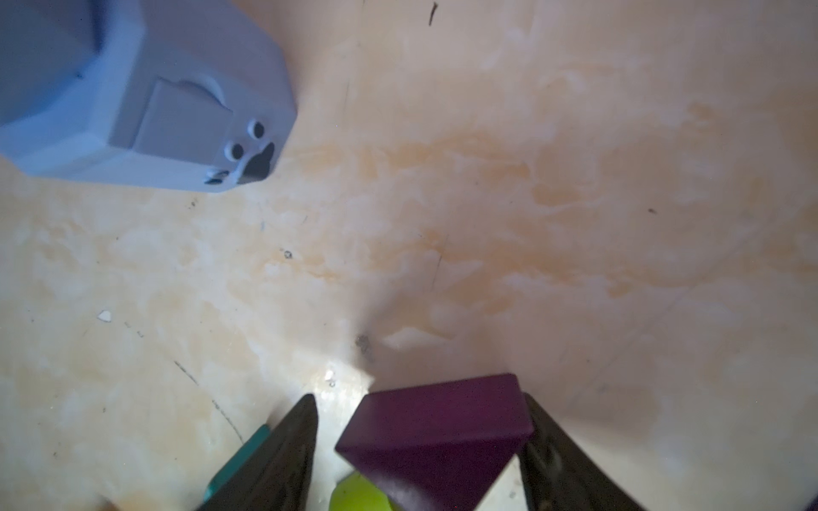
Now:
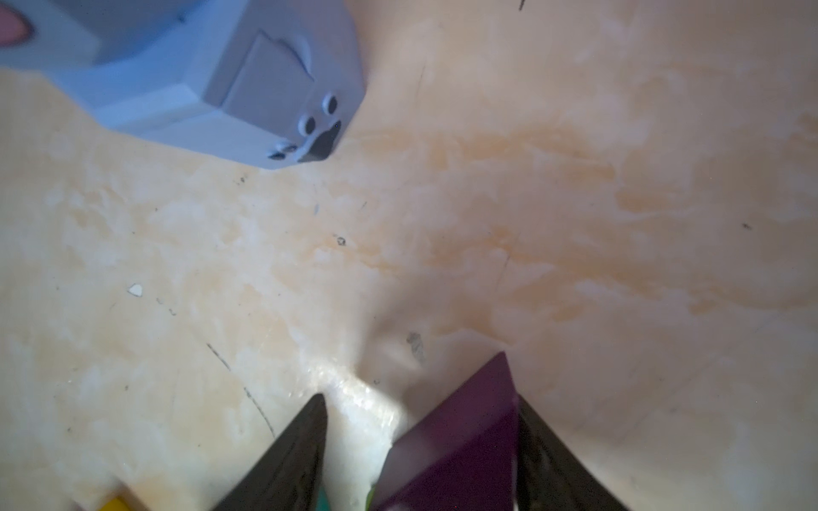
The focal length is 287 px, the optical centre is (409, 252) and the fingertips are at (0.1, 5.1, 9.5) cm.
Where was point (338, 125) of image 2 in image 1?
[271, 147]
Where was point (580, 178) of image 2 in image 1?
[498, 178]
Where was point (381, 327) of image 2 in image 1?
[331, 333]
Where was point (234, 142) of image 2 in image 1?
[164, 174]
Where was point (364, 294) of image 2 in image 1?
[313, 302]
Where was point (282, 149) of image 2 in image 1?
[213, 175]
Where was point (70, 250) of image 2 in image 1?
[41, 283]
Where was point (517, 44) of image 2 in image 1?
[431, 56]
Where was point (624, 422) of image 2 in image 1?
[560, 403]
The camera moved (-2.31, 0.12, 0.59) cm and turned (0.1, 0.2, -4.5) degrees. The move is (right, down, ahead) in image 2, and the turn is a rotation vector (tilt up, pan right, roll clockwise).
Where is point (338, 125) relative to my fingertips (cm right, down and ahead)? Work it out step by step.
Match in image 1: (271, 147)
Lens distortion: small
With the camera's turn undone = (271, 147) rotated by (-0.1, -0.2, 4.5) degrees = (279, 137)
Shift in x = 279 - 338 = -59 px
Pixels from centre = 279 - 409 = -130 px
Depth = (focal length * move right - pixels from centre * move ahead) / shift = (287 * (-2.31) - (-130) * 0.59) / (-59) = (-662.97 - (-76.7)) / (-59) = -586.27 / (-59) = 9.9 cm
Right of the camera: about -2.5 cm
Down from the camera: about -4.1 cm
Offset = (right, down, depth) - fingertips = (-2.5, -4.1, 9.9) - (0.1, 5.1, 9.5) = (-2.6, -9.2, 0.4) cm
Between the fingers? no
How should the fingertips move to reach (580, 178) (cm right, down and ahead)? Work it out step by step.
Match in image 1: (498, 178)
Lens distortion: small
With the camera's turn undone = (498, 178) rotated by (-0.1, -0.2, 4.5) degrees = (502, 186)
Shift in x = 502 - 580 = -78 px
Pixels from centre = 502 - 409 = 93 px
Depth = (focal length * move right - pixels from centre * move ahead) / shift = (287 * (-2.31) - 93 * 0.59) / (-78) = (-662.97 - 54.87) / (-78) = -717.84 / (-78) = 9.2 cm
Right of the camera: about 5.5 cm
Down from the camera: about -2.2 cm
Offset = (right, down, depth) - fingertips = (5.5, -2.2, 9.2) - (0.1, 5.1, 9.5) = (5.4, -7.3, -0.3) cm
Between the fingers? no
